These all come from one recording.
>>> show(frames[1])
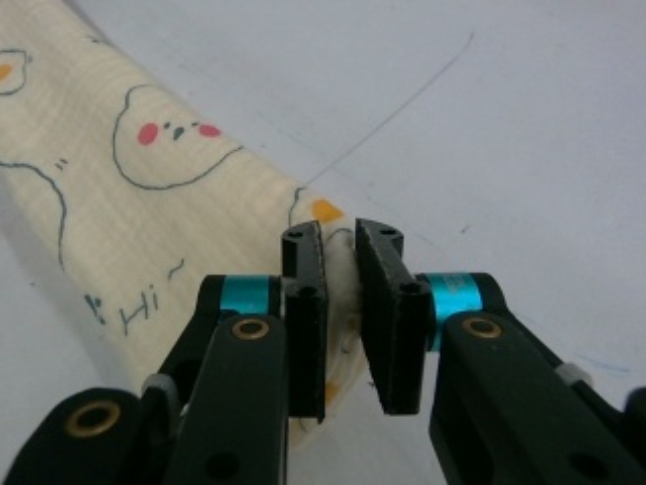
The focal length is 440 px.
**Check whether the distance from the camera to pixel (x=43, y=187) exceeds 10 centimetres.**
Yes.

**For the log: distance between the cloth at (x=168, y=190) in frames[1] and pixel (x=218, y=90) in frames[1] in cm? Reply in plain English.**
As the crow flies, the cloth at (x=168, y=190) in frames[1] to pixel (x=218, y=90) in frames[1] is 8.6 centimetres.

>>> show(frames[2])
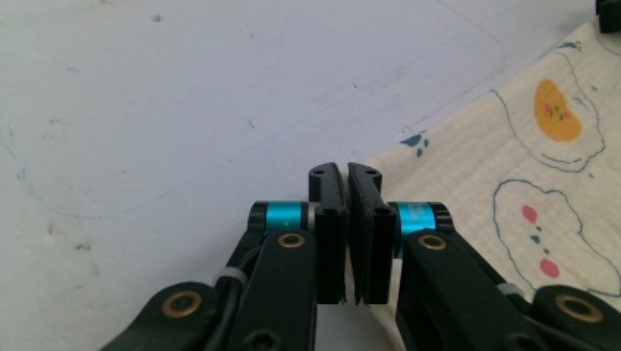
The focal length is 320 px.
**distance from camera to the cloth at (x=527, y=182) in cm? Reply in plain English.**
The camera's distance to the cloth at (x=527, y=182) comes out to 16.5 centimetres.

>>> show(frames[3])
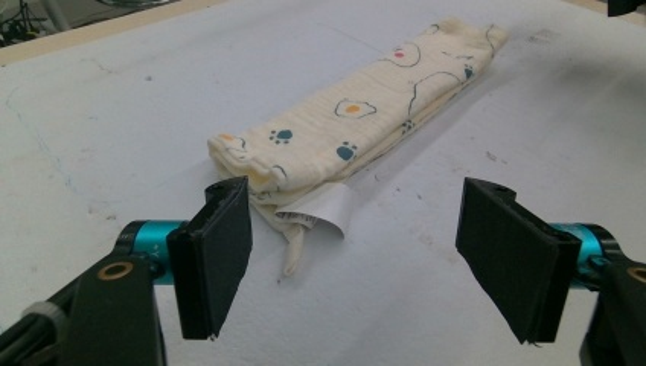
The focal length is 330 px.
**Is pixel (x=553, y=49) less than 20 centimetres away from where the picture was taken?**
No.

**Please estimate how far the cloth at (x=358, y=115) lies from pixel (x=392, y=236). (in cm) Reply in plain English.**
The cloth at (x=358, y=115) and pixel (x=392, y=236) are 8.6 centimetres apart.

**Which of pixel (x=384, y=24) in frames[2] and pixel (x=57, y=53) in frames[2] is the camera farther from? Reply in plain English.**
Looking at pixel (x=384, y=24) in frames[2] and pixel (x=57, y=53) in frames[2], the one further back is pixel (x=384, y=24) in frames[2].

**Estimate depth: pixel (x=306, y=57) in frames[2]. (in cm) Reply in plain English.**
The scene depth at pixel (x=306, y=57) in frames[2] is 19.2 centimetres.

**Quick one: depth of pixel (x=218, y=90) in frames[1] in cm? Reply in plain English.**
Measured from the camera, pixel (x=218, y=90) in frames[1] is 20.3 centimetres away.

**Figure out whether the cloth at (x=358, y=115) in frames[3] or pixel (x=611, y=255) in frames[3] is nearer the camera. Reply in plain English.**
In the depth comparison of pixel (x=611, y=255) in frames[3] and the cloth at (x=358, y=115) in frames[3], the closer one is pixel (x=611, y=255) in frames[3].

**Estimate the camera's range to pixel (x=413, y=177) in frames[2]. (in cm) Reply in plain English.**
Pixel (x=413, y=177) in frames[2] has a depth from the camera of 15.3 centimetres.

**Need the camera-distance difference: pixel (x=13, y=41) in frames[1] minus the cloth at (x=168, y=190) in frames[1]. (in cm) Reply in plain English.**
Compared with the cloth at (x=168, y=190) in frames[1], pixel (x=13, y=41) in frames[1] is farther from the lens by 5.9 centimetres.

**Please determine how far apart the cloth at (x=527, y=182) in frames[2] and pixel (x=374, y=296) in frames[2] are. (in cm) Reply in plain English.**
The 3D distance between the cloth at (x=527, y=182) in frames[2] and pixel (x=374, y=296) in frames[2] comes to 13.0 centimetres.

